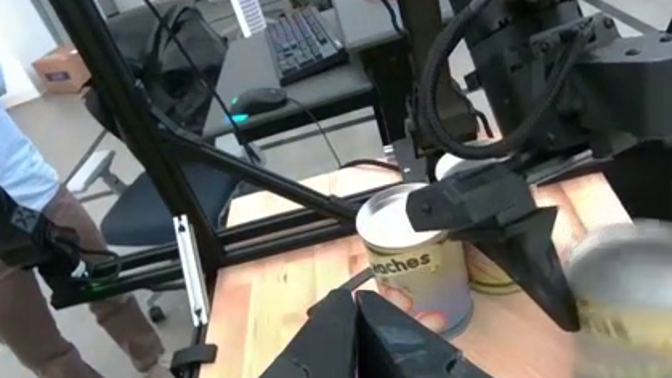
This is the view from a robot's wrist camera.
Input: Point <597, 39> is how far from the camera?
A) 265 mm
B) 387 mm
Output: A
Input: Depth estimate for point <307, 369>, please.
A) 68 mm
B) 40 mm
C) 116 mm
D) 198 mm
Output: A
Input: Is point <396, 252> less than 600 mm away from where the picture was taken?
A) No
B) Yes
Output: B
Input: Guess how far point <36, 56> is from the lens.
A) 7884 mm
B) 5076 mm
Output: B
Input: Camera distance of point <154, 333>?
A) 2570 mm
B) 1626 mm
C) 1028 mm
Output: B
